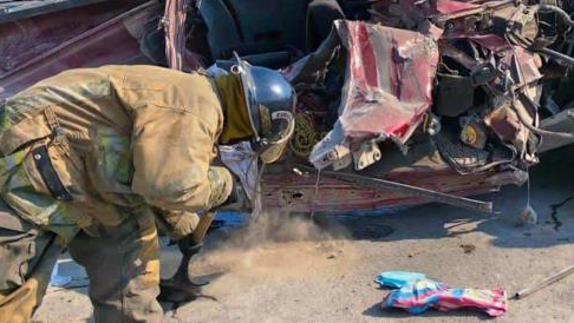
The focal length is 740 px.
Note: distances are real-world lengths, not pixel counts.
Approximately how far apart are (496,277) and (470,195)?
2.40ft

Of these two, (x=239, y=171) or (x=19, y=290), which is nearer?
(x=19, y=290)

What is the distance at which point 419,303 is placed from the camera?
337cm

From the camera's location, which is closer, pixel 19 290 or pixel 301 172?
pixel 19 290

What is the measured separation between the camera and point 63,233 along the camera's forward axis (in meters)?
2.77

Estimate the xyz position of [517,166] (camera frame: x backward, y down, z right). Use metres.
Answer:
(-4.12, 0.03, 1.31)

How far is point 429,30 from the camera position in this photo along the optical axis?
3.96 metres

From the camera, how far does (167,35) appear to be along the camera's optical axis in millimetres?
4524

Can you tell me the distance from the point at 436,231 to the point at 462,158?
1.53 ft

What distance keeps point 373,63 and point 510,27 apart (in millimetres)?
868

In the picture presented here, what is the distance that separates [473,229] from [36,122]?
257cm

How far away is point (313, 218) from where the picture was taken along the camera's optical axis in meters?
4.46

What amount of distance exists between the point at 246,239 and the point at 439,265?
1.15 metres

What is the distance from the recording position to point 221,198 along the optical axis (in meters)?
2.81

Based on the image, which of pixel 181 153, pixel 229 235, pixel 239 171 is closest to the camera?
pixel 181 153

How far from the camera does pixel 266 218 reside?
440cm

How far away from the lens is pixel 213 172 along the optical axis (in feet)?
9.18

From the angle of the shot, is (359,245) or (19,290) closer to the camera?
(19,290)

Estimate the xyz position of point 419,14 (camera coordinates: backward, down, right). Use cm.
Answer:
(-403, -82, 74)

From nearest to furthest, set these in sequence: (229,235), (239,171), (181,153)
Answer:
(181,153) < (239,171) < (229,235)

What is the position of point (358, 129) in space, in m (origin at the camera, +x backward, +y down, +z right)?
(-3.72, -0.16, 0.36)

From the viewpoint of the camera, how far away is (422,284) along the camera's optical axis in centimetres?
350

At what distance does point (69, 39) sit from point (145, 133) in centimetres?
297
